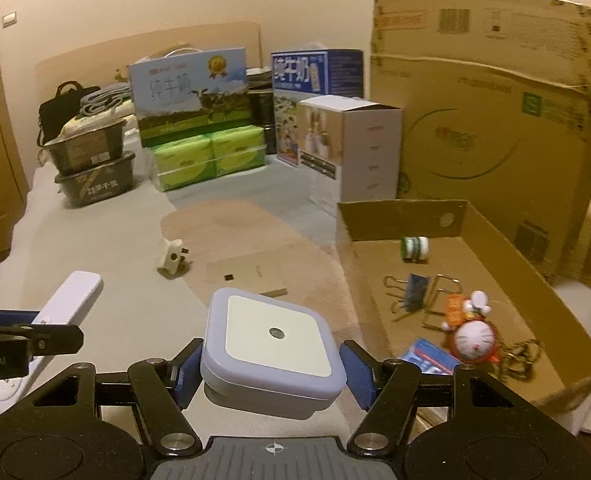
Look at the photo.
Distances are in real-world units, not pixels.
distance from the point at (387, 261) to the point at (365, 130)	21cm
the point at (513, 82) z distance from camera	33cm
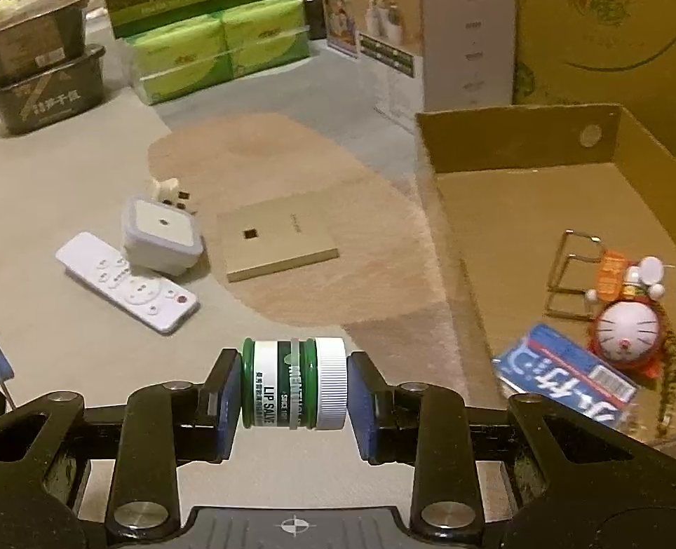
distance from the point at (88, 272) to the point at (526, 12)	50cm
the point at (88, 272) z distance from camera	39cm
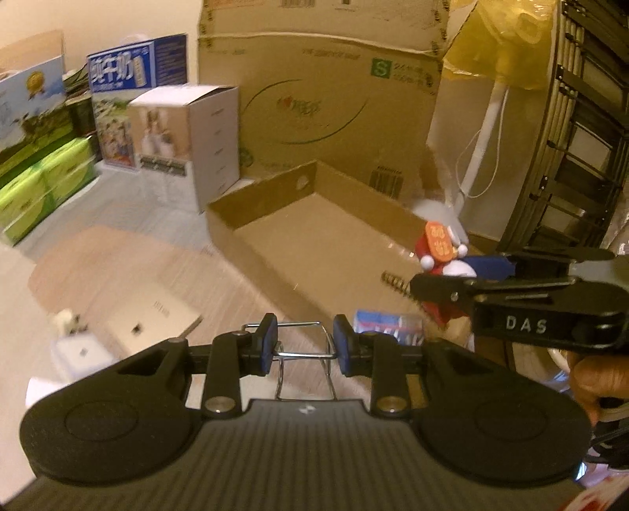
distance from the point at (285, 308) to the point at (490, 396)	26cm
the point at (285, 308) z distance from camera	31cm
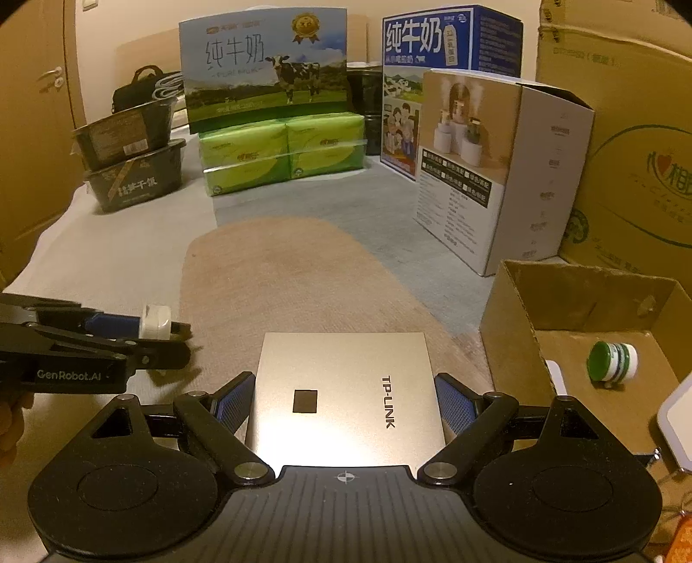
distance from the point at (257, 282) to the point at (296, 219)	13cm
the point at (456, 288) z distance from camera	28cm
